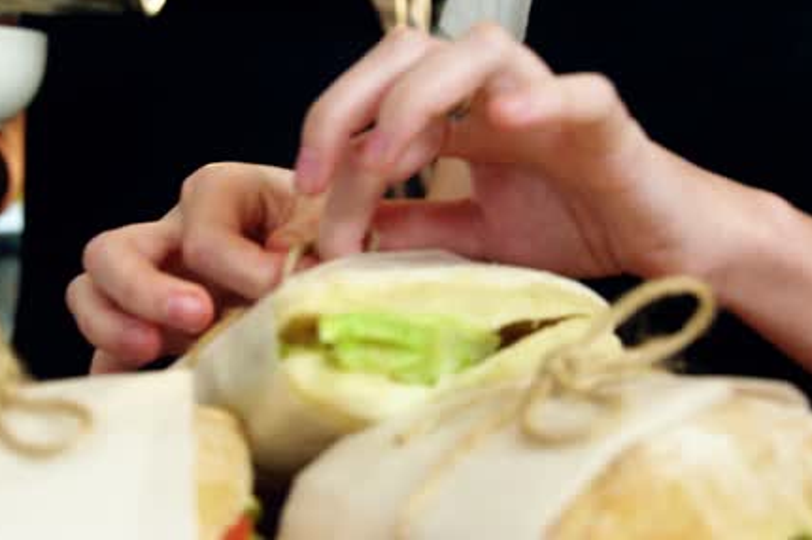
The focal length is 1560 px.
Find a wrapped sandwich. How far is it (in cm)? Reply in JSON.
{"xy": [378, 346], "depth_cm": 55.9}
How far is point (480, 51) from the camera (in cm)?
55.8
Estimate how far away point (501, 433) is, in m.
0.510
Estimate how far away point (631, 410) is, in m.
0.495
